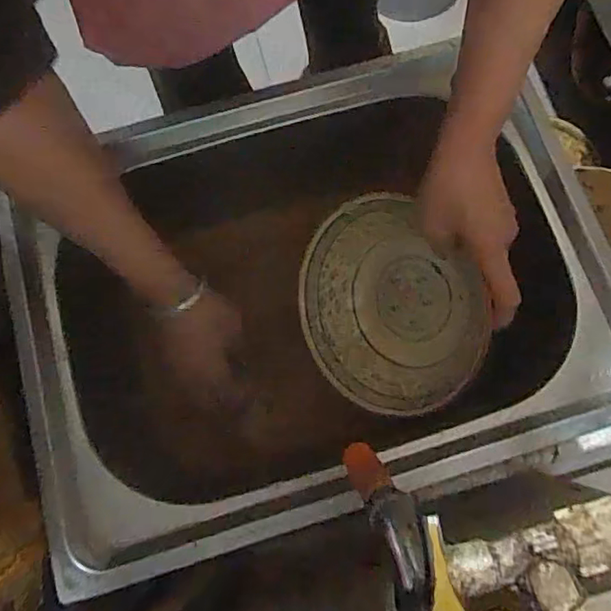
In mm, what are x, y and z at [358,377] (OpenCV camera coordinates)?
(53, 71, 544)

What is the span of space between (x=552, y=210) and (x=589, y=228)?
0.109ft

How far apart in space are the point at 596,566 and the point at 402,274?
0.285 metres

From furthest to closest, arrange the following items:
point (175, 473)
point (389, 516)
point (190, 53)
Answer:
point (190, 53) > point (175, 473) > point (389, 516)

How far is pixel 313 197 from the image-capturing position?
1.968 feet

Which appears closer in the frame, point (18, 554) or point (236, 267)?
point (18, 554)

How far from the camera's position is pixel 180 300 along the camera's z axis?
0.445 meters

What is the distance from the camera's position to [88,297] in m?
0.560

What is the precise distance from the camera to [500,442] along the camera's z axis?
41.2cm

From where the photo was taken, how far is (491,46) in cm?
34.7

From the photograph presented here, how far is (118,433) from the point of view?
1.777 ft

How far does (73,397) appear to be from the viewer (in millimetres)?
425

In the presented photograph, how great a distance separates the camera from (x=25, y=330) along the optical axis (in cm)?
42.3

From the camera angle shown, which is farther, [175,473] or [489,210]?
[175,473]

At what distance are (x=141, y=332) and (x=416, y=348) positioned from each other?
285 mm

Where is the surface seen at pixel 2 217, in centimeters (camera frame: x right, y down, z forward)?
(-24.8, -7.2, 43.8)

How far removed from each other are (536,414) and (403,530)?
20.8cm

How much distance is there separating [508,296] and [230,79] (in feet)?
1.904

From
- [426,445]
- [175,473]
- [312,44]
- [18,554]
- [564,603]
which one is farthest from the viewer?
[312,44]

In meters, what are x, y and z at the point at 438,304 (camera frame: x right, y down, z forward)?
(0.127, -0.001, 0.515)

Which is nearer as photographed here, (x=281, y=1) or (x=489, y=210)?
(x=489, y=210)

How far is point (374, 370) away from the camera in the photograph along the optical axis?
1.773 feet
